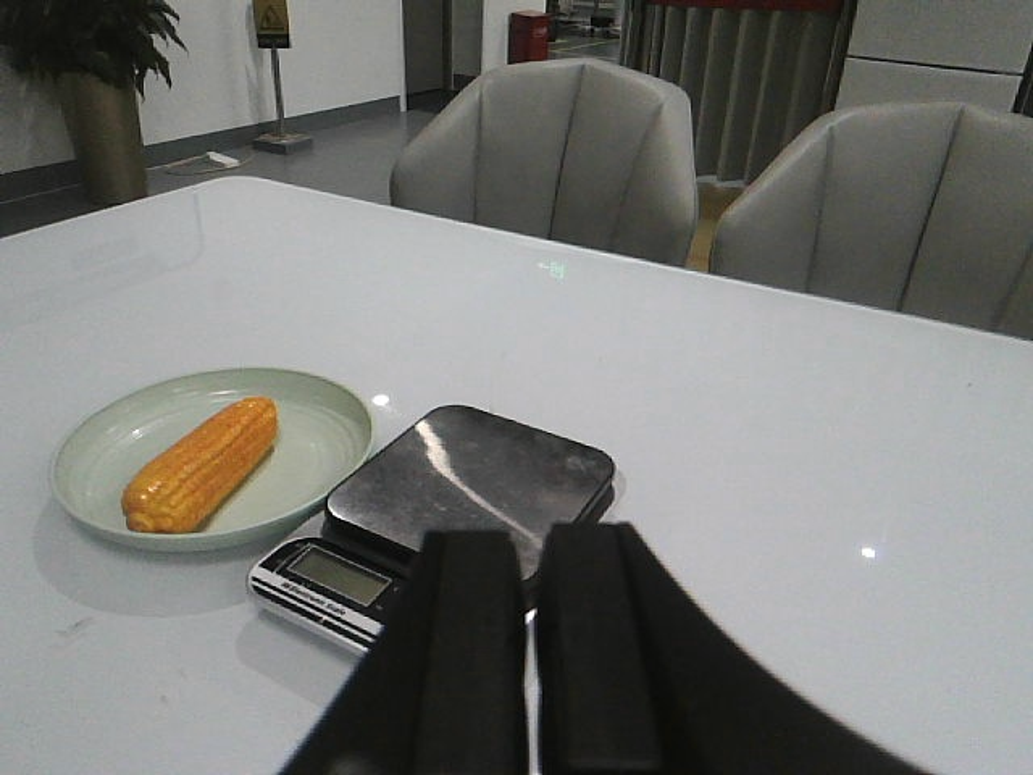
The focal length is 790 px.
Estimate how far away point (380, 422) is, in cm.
59.8
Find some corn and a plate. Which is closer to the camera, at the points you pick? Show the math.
Corn: pixel (178, 491), depth: about 45.5 cm
Plate: pixel (325, 436), depth: about 56.6 cm
Comparison: 45.5 < 56.6
Closer to the camera: corn
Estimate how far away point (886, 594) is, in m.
0.46
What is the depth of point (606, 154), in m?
1.20
